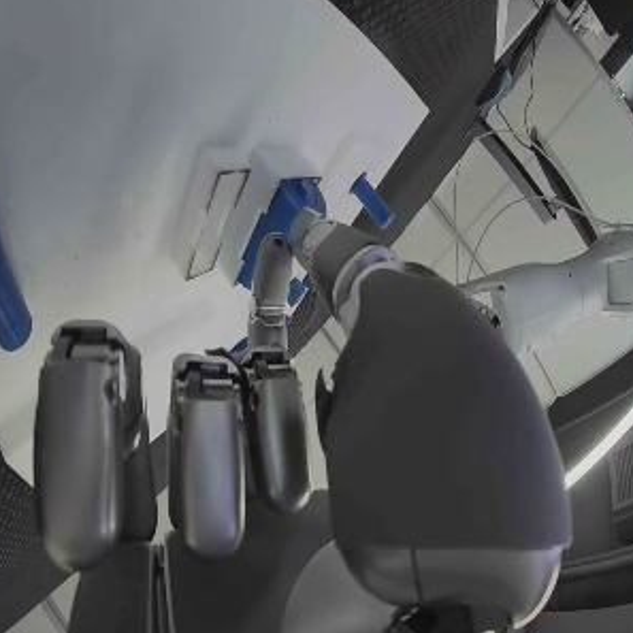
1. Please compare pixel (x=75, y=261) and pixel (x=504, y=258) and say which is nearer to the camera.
pixel (x=75, y=261)
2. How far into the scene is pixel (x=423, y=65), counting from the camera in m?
0.199
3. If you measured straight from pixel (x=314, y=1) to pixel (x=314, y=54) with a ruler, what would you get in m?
0.023
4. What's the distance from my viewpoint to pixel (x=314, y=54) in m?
0.110
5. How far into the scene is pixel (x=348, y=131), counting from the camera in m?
0.182
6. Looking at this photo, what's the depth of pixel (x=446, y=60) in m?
0.226
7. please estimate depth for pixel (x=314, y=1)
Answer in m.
0.088
